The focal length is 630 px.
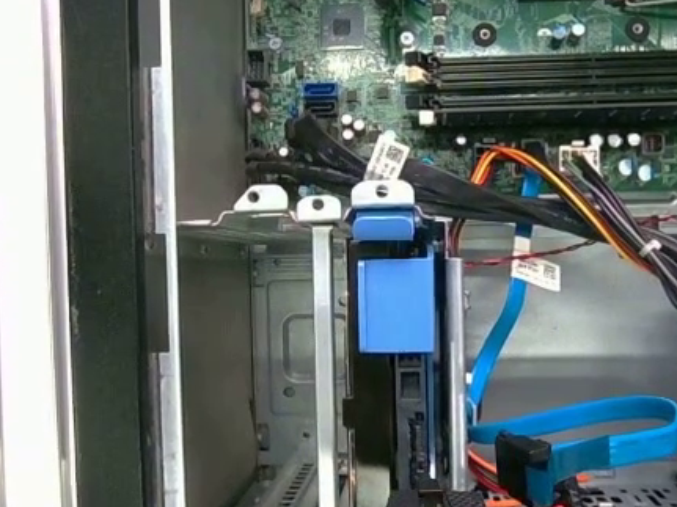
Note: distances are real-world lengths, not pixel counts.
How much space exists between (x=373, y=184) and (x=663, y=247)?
144 millimetres

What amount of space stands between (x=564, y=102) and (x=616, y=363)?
138 millimetres

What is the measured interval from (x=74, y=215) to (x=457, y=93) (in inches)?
7.88

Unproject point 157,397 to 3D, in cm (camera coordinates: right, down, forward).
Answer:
(-4.8, 3.9, 17.1)

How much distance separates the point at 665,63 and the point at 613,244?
0.108 meters

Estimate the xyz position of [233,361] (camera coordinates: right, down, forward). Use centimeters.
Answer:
(-4.9, 5.1, 29.6)

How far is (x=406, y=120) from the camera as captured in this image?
31.4 cm

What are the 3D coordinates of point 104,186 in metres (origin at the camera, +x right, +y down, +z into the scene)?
(-0.060, -0.017, 0.168)

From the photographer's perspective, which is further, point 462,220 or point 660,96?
point 660,96

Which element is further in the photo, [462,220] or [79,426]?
[462,220]

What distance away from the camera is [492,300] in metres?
0.325

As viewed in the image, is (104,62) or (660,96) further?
(660,96)

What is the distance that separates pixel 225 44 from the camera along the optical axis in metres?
0.289

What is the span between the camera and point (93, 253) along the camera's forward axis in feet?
0.551

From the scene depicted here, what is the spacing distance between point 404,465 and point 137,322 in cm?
8.4

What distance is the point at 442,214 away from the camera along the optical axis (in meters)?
0.255

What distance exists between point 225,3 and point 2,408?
0.255 meters

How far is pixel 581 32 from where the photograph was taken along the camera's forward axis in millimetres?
297

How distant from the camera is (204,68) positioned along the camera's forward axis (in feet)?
0.848

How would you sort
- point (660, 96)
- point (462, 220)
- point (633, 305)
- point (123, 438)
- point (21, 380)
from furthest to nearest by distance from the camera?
point (21, 380) → point (633, 305) → point (660, 96) → point (462, 220) → point (123, 438)

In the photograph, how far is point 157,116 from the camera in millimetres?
173

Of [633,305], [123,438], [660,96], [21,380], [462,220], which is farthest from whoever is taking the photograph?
[21,380]

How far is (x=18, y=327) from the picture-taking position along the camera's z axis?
36.3 centimetres
